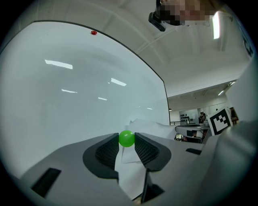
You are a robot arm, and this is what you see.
**Question:** Let me know the depth of the spot at pixel column 148, row 143. [metres] Reply in plain English.
**Answer:** It's about 0.069 m away.

**Question:** Work out which of the spot at pixel column 141, row 134 and the spot at pixel column 150, row 147 is closer to the camera. Reply in plain English.
**Answer:** The spot at pixel column 150, row 147, I think.

**Question:** What's the 3D distance the green ball located at column 126, row 138 to the spot at pixel column 127, row 53? [metres] Reply in plain English.
**Answer:** About 0.379 m apart.

**Question:** What is the distance between the spot at pixel column 88, row 102 and the spot at pixel column 150, row 147, measured point to point? [metres] Reply in plain English.
**Answer:** They're about 0.150 m apart.

**Question:** How far into the scene is the green ball located at column 126, row 138, counting from the camera? [metres] Reply in plain English.
**Answer:** About 0.101 m.

**Question:** The spot at pixel column 174, row 121 vs the spot at pixel column 127, row 53, which is nearer the lens? Reply in plain English.
**Answer:** The spot at pixel column 127, row 53.

**Question:** Estimate the true distance between the spot at pixel column 148, row 143 and the spot at pixel column 174, row 121. [metres] Reply in plain English.
**Answer:** That's roughly 5.873 m.

**Question:** Give me the direct distance from the spot at pixel column 101, row 147 to the spot at pixel column 141, row 134. [metres] Reply in plain English.
**Answer:** 0.066 m

